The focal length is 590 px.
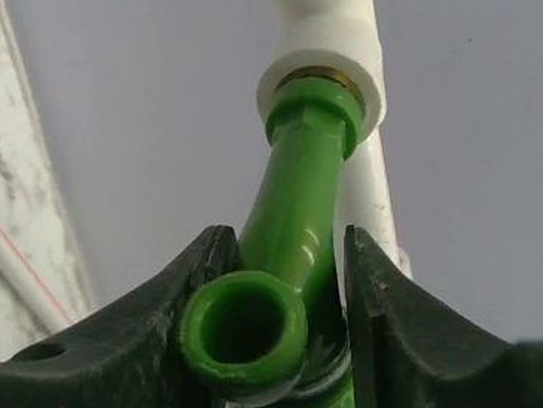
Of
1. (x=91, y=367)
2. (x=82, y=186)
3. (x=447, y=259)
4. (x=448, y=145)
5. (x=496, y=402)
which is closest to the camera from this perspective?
(x=496, y=402)

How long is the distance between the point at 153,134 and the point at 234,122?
97 millimetres

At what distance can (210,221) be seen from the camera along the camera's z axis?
712mm

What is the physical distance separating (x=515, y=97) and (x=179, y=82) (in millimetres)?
367

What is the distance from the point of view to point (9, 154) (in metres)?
0.636

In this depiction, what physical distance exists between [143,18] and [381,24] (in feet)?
0.849

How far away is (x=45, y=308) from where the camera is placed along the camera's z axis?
641 millimetres

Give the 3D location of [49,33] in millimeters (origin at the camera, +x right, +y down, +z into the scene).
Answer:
(-249, -192, 660)

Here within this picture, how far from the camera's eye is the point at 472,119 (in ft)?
2.004

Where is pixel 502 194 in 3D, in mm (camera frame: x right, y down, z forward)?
(258, -11, 636)

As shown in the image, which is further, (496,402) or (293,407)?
(293,407)

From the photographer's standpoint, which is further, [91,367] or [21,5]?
[21,5]

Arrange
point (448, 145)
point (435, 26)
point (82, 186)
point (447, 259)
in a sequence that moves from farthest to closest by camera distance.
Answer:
point (82, 186) > point (447, 259) > point (448, 145) > point (435, 26)

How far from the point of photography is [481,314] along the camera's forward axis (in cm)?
69.5

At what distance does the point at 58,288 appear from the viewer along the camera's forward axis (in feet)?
2.291

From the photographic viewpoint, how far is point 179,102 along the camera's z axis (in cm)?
66.3

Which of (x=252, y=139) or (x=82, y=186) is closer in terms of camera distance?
(x=252, y=139)

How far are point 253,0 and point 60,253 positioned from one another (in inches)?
14.59

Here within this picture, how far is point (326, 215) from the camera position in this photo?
13.3 cm

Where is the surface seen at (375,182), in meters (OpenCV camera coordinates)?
(0.042, -0.009, 0.235)

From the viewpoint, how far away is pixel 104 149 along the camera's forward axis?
2.299 feet

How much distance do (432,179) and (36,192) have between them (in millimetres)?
447

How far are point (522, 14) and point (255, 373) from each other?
576 millimetres
